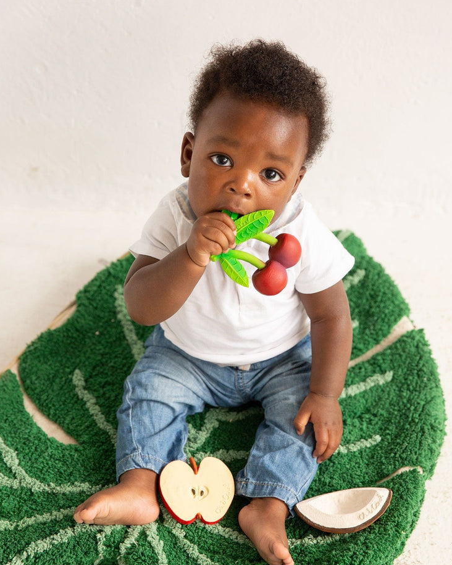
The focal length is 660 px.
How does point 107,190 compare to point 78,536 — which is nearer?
point 78,536

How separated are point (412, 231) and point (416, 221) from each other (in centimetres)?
5

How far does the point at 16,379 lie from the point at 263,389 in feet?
1.52

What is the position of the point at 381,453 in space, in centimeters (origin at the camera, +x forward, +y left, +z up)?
(112, -26, -29)

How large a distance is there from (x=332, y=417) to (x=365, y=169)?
851mm

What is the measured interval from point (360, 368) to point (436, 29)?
80 cm

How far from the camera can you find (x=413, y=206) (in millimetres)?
1762

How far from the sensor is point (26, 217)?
1.71 metres

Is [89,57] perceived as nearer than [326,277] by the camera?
No

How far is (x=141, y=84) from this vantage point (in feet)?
5.05

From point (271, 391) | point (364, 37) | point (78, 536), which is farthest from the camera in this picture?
point (364, 37)

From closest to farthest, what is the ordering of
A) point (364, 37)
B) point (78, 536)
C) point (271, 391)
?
1. point (78, 536)
2. point (271, 391)
3. point (364, 37)

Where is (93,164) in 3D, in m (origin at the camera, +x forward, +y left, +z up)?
(1.68, 0.34, 0.30)

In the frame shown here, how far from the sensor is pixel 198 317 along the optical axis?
1.07 metres

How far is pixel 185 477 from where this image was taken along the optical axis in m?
1.04

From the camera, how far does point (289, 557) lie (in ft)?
3.01

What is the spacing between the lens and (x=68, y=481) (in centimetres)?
106

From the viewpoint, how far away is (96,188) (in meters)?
1.72

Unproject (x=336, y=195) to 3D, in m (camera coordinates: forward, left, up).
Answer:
(1.75, -0.29, 0.23)

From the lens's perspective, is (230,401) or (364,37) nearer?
(230,401)

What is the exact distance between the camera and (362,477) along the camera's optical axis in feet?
3.56

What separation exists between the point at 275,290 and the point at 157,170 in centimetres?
90

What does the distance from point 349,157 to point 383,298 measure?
19.6 inches
